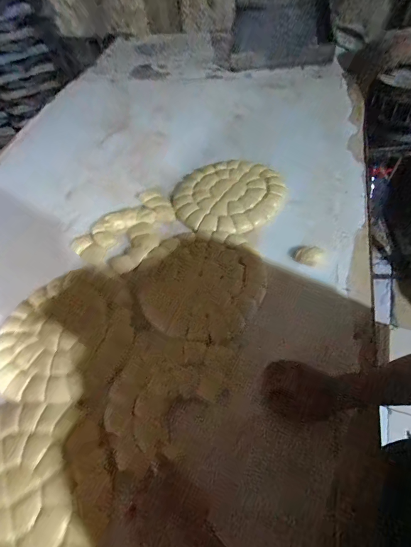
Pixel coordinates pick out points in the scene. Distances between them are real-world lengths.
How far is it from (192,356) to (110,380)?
15.3 cm

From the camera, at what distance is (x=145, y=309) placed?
2.102 feet

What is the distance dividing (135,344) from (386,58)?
53.65 inches

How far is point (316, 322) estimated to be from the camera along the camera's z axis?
1.993 feet

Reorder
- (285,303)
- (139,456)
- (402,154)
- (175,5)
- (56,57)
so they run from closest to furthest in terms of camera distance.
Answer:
1. (139,456)
2. (285,303)
3. (402,154)
4. (175,5)
5. (56,57)

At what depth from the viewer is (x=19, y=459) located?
1.617ft

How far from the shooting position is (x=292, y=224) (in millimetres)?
762

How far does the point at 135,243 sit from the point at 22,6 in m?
2.23

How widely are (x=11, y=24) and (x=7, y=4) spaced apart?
0.10 metres

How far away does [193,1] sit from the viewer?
1.72m

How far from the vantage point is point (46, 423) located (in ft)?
1.72

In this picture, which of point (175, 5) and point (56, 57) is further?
point (56, 57)

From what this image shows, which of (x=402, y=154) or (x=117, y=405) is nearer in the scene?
(x=117, y=405)

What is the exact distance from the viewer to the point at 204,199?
2.665 ft

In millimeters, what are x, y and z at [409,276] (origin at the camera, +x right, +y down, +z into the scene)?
(1099, 17, 1681)

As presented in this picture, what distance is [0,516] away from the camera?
451 millimetres

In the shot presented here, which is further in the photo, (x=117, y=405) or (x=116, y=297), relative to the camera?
(x=116, y=297)

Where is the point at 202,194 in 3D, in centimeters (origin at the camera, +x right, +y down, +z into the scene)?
(-0.7, -20.8, 82.0)

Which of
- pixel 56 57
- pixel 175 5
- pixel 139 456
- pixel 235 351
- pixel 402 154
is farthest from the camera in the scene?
pixel 56 57

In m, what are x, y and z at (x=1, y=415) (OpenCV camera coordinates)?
(-0.351, 0.245, 0.538)

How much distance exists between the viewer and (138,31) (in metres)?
2.04

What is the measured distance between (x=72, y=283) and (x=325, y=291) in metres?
0.55

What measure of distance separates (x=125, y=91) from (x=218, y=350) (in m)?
1.38
